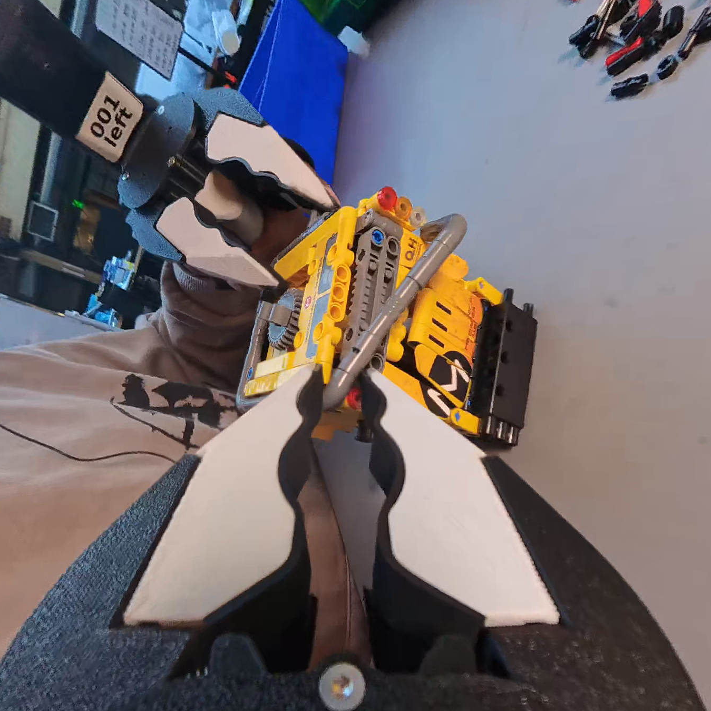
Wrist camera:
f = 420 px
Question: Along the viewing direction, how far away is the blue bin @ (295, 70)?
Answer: Roughly 546 mm

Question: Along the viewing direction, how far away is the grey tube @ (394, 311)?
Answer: Roughly 156 mm

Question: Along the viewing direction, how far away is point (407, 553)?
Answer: Roughly 69 mm

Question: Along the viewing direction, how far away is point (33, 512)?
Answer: Roughly 235 mm

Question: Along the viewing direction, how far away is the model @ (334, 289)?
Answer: Roughly 165 mm

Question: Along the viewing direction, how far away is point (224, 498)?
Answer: Roughly 80 mm

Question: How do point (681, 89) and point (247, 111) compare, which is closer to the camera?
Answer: Point (681, 89)

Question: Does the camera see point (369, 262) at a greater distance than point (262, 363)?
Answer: No

